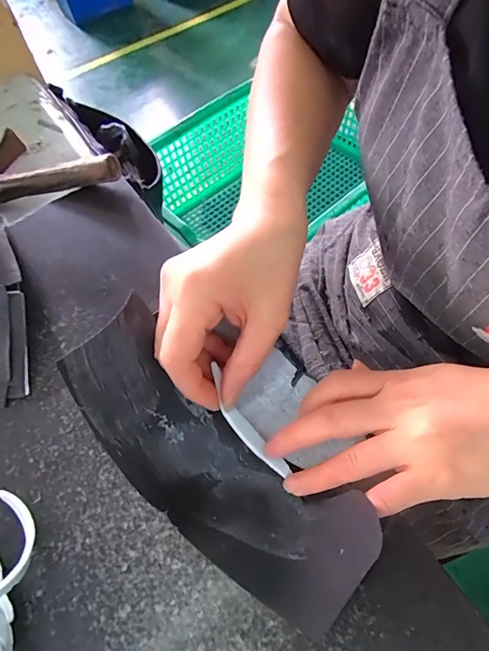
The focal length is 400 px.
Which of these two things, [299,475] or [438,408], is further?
[299,475]

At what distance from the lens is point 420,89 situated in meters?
0.207

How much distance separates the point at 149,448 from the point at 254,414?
0.218 feet

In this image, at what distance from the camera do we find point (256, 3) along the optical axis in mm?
2190

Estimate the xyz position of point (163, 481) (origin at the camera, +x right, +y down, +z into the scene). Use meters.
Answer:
(-0.046, 0.092, 0.229)

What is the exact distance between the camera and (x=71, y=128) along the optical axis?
0.507 meters

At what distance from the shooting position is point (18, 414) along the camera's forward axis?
10.97 inches

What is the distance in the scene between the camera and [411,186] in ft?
0.720

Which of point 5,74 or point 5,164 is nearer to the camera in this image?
point 5,164

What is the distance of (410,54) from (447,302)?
0.123m

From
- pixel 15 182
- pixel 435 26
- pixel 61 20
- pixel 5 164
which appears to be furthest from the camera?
pixel 61 20

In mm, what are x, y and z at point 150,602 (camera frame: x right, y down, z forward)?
(-51, 152, 208)

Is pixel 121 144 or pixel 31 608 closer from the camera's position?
pixel 31 608

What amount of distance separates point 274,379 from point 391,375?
0.075 meters

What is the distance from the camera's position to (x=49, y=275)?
34.1 cm

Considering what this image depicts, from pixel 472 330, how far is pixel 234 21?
7.855 feet

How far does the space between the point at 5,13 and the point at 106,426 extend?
54.5cm

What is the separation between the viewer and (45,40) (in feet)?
7.781

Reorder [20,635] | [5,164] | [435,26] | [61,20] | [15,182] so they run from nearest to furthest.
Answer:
[435,26], [20,635], [15,182], [5,164], [61,20]

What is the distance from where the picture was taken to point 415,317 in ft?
1.054

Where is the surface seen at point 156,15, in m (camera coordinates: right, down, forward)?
(-0.427, -1.558, 2.334)

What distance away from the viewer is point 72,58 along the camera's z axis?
2155 millimetres

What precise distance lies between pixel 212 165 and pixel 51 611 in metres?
0.794
